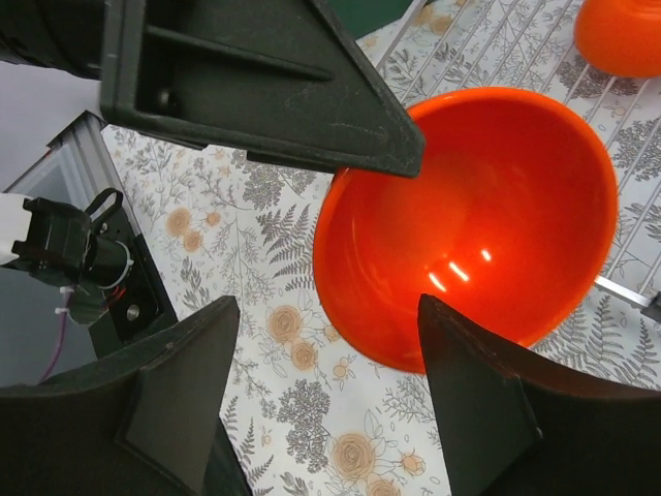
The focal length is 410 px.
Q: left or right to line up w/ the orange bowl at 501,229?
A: right
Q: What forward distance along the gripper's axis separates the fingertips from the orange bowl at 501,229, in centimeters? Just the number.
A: 3.9
